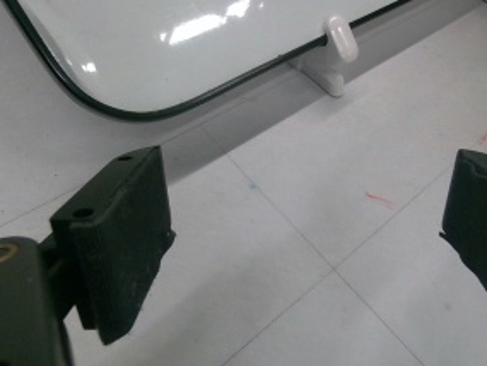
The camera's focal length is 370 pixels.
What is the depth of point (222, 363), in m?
0.126
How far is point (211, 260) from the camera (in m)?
0.145
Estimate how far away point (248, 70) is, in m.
0.156
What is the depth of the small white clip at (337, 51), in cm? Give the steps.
Physical span ≈ 3.3 cm
Opposite edges: (316, 82), (351, 32)
Span in pixels = √((351 - 316)² + (82 - 32)²) = 61 px
Distance from the camera = focal length × physical span / span in pixels = 370 × 3.3 / 61 = 20.0 cm
